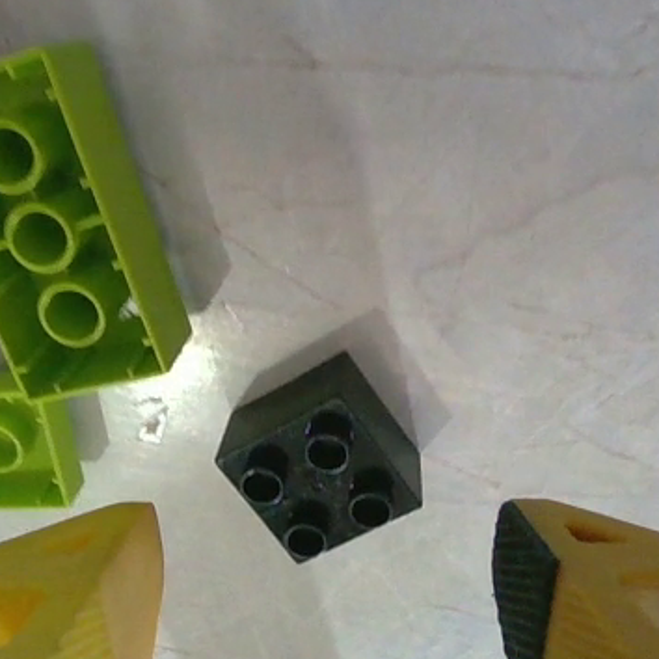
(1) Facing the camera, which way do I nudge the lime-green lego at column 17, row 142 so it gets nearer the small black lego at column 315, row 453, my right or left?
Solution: left
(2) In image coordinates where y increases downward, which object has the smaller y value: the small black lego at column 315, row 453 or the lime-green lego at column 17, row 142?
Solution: the lime-green lego
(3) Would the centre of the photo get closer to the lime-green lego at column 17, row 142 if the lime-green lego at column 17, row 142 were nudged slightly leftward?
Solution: no
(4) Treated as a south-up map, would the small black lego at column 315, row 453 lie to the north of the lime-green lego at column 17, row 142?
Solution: yes
